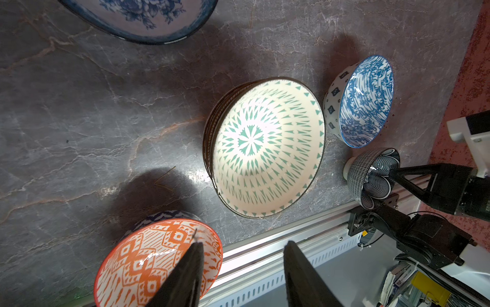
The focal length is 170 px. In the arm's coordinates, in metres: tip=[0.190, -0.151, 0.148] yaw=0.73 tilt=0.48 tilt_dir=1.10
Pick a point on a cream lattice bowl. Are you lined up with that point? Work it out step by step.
Cream lattice bowl: pixel (268, 139)
Spot straight below the gripper: (194, 164)
Gap right in the picture ≈ 0.079 m
Gap up in the picture ≈ 0.031 m
Picture right, in the arm's axes = (cos(yaw), sin(yaw)) = (cos(0.73), sin(0.73)) = (0.745, 0.667)
Picture up, in the arm's axes = (-sin(yaw), cos(yaw)) = (-0.667, 0.745)
Move = gap right * picture right + gap up * picture up = 0.079 * (0.745, 0.667) + 0.031 * (-0.667, 0.745) = (0.038, 0.076) m
New position = tip + move = (0.190, -0.151) + (0.038, 0.076) = (0.228, -0.075) m
Distance to move = sqrt(0.038^2 + 0.076^2) = 0.085 m
Lined up (within 0.02 m)? 0.085 >= 0.02, so no
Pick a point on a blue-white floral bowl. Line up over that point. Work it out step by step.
Blue-white floral bowl: pixel (358, 98)
Spot straight below the gripper: (194, 164)
Gap right in the picture ≈ 0.274 m
Gap up in the picture ≈ 0.070 m
Picture right, in the arm's axes = (cos(yaw), sin(yaw)) = (cos(0.73), sin(0.73)) = (0.745, 0.667)
Picture up, in the arm's axes = (-sin(yaw), cos(yaw)) = (-0.667, 0.745)
Move = gap right * picture right + gap up * picture up = 0.274 * (0.745, 0.667) + 0.070 * (-0.667, 0.745) = (0.157, 0.235) m
New position = tip + move = (0.190, -0.151) + (0.157, 0.235) = (0.347, 0.084) m
Distance to move = sqrt(0.157^2 + 0.235^2) = 0.283 m
Already lined up (within 0.02 m)? 0.283 >= 0.02, so no
